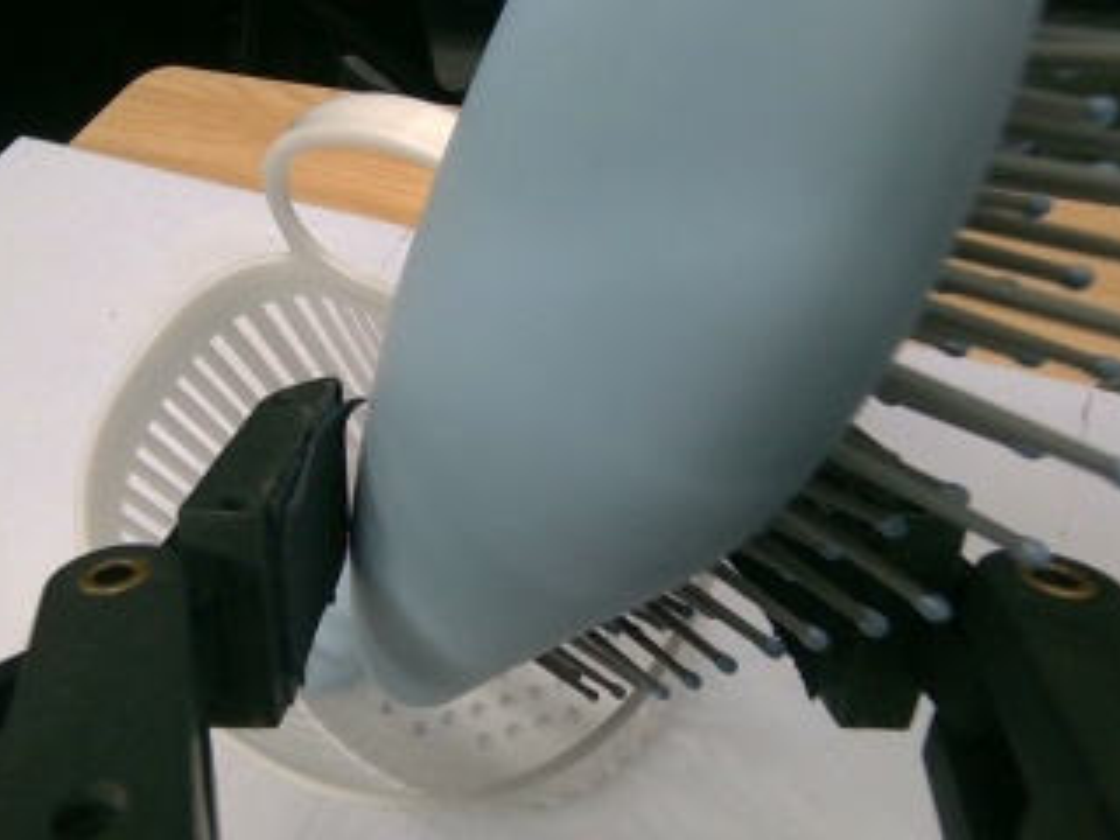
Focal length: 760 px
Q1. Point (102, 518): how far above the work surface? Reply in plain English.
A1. Its height is 9.0 cm.

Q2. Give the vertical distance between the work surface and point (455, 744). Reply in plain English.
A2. Its height is 0.0 cm.

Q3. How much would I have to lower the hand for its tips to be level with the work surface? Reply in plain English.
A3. The drop is 11.7 cm.

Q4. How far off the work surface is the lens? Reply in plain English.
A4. It's 21.5 cm up.

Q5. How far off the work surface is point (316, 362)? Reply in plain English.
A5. It's 6.0 cm up.

